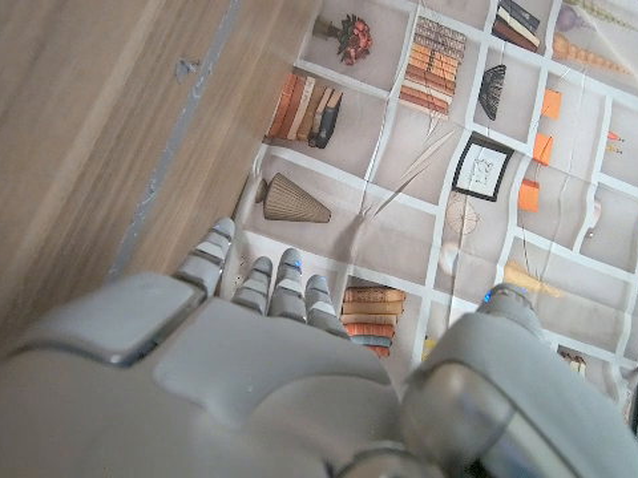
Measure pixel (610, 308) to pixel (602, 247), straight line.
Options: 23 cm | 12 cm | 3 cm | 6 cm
12 cm
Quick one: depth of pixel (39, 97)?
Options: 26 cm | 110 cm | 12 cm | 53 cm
12 cm
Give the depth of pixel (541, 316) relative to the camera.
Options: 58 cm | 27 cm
58 cm
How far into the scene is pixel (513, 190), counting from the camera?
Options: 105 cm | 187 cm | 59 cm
59 cm
